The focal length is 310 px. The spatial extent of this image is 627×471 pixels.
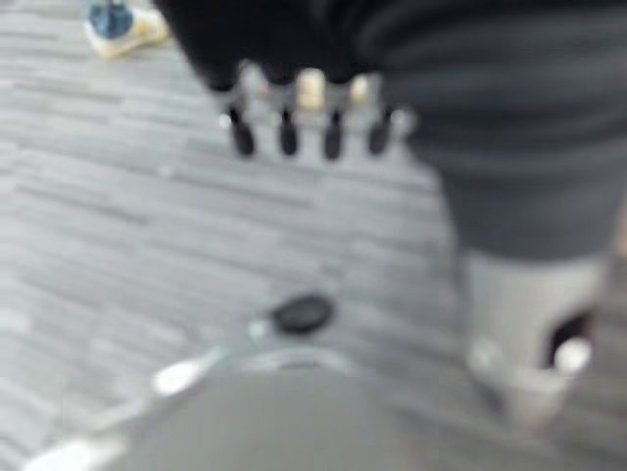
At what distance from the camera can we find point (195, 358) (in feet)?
1.879

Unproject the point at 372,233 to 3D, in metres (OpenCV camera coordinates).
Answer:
(0.106, -0.041, 0.621)

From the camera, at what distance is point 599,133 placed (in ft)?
0.266

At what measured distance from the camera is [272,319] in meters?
0.574

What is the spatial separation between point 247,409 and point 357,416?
6.5 cm

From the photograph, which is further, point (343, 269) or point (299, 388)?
point (343, 269)

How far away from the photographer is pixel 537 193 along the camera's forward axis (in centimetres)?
9.5

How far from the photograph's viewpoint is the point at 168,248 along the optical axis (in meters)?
0.666

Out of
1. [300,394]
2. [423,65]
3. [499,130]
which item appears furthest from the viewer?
[300,394]

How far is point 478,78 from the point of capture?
7.0 cm

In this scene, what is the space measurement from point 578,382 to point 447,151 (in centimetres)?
60.5

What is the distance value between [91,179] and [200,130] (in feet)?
0.961

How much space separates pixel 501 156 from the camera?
0.299ft

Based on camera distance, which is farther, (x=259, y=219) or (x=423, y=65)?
(x=259, y=219)

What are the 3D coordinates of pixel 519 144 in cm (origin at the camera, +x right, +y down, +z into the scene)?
(5.6, -3.1, 8.7)

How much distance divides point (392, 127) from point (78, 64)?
117.6 centimetres

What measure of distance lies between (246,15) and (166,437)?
18.2 centimetres

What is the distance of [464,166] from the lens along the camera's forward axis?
0.319 feet

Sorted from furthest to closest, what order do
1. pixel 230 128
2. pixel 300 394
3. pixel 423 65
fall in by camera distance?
1. pixel 300 394
2. pixel 230 128
3. pixel 423 65

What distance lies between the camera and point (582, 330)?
0.126 meters

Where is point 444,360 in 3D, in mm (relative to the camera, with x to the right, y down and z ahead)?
(212, 184, 526)

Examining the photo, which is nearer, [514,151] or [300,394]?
[514,151]
